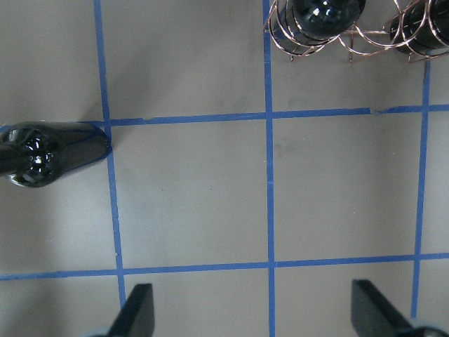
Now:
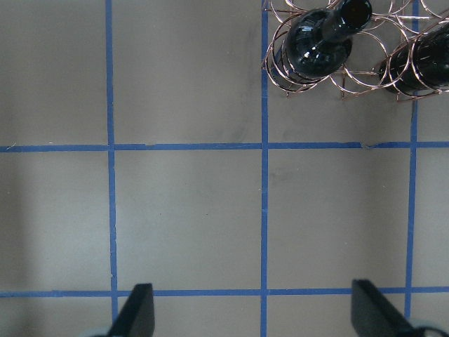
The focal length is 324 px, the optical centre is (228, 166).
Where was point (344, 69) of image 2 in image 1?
[355, 27]
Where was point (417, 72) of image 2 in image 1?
[433, 28]
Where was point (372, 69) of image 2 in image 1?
[383, 28]
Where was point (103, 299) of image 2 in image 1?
[109, 277]
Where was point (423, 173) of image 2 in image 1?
[435, 138]
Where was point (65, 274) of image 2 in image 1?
[69, 255]
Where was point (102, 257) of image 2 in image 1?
[105, 236]
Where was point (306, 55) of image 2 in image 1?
[315, 13]
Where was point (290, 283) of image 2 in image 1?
[298, 254]
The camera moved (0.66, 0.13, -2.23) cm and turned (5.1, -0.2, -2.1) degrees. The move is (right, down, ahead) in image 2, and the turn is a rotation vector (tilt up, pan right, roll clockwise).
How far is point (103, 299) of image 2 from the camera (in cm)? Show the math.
Same point in image 1: (109, 277)
Lens distortion: small
Corrected for the turn = (109, 277) rotated by (-5.1, 0.2, 2.1) degrees = (101, 306)
Disparity in y = 306 - 299 = 7 px, too small to triangulate
Depth by eye: about 53.2 cm
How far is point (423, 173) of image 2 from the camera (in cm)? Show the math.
Same point in image 1: (435, 138)
Lens distortion: small
Corrected for the turn = (435, 138) rotated by (-5.1, 0.2, 2.1) degrees = (436, 174)
Disparity in x = 436 - 423 = 13 px
Pixels from centre = 436 - 228 = 208 px
Depth = (focal length * move right - pixels from centre * move ahead) / disparity = (324 * 0.66 - 208 * (-2.23)) / 13 = (213.84 - (-463.84)) / 13 = 677.68 / 13 = 52.1 cm
